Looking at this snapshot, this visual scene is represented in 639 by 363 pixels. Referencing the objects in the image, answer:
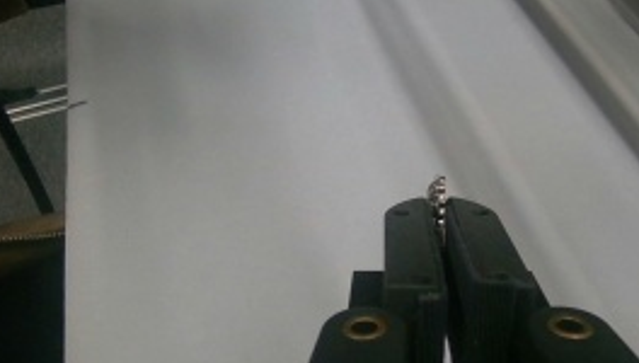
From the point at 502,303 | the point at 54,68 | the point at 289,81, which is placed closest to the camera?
the point at 502,303

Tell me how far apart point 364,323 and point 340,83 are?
0.599 ft

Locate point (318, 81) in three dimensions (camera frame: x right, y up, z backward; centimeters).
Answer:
(0.0, 4.5, -24.3)

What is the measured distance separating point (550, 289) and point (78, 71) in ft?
0.763

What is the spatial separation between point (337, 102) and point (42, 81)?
1.301 meters

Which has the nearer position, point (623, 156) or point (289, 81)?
point (623, 156)

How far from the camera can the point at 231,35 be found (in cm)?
26.8

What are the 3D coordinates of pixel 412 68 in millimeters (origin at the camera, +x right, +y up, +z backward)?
(43, 51, -240)

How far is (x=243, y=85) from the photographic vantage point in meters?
0.247

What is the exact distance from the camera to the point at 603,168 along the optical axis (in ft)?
0.642

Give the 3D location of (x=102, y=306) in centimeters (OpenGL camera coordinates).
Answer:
(-7.5, -4.4, -19.1)

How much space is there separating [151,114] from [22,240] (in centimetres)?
10.1

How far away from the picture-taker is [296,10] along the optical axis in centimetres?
27.4

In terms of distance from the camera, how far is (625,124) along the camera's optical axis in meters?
0.206

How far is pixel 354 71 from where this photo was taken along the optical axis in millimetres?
243

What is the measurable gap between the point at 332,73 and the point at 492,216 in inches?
6.48

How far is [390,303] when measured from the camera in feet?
0.242

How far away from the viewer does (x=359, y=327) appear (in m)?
0.068

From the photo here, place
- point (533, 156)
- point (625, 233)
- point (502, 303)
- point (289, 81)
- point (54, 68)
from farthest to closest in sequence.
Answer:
point (54, 68) → point (289, 81) → point (533, 156) → point (625, 233) → point (502, 303)

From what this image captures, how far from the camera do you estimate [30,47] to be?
1.415 metres

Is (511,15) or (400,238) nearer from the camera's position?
(400,238)

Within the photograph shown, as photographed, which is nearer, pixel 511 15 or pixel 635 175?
pixel 635 175

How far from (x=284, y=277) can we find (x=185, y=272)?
0.036 m
